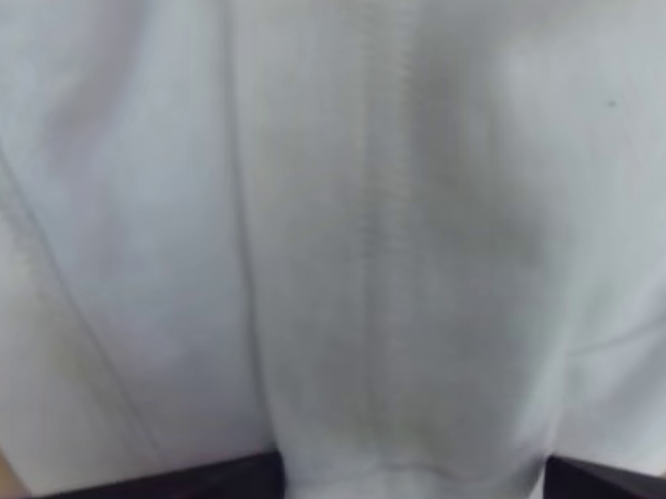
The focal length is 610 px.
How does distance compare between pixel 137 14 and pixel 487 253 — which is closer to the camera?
pixel 137 14

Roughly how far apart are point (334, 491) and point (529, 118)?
0.08 metres

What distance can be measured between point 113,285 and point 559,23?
0.284 feet

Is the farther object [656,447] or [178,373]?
[656,447]

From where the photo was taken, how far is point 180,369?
9.9cm

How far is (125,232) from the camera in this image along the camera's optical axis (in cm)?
8.9

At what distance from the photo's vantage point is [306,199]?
95 mm

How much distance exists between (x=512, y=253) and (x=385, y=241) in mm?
24

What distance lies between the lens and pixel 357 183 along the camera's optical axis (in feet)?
0.31

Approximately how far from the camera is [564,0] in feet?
0.31

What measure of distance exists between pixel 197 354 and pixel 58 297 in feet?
0.08

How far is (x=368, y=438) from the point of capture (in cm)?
11.1

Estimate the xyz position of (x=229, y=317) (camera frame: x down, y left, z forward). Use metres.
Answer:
(0.011, 0.017, 0.098)

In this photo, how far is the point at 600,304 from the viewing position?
0.386ft

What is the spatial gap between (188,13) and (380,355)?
0.214 feet

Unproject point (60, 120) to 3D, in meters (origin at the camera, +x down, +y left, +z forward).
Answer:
(-0.020, 0.040, 0.082)

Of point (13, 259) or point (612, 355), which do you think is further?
point (612, 355)

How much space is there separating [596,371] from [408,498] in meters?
0.05

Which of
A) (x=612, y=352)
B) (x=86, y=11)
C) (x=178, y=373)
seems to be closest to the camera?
(x=86, y=11)

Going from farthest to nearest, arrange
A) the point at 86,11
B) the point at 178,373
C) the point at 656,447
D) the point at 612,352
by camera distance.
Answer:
the point at 656,447 → the point at 612,352 → the point at 178,373 → the point at 86,11

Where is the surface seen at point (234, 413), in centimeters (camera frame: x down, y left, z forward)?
(2.8, 1.8, 10.3)

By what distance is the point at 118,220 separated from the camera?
0.09 metres

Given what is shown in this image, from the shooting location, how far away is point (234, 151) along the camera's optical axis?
90 mm
